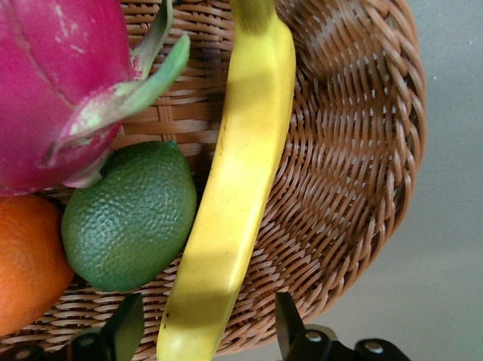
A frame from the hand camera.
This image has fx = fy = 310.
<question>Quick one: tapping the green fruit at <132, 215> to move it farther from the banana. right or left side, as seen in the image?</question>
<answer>Right</answer>
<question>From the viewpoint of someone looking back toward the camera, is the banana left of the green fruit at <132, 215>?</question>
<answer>Yes</answer>
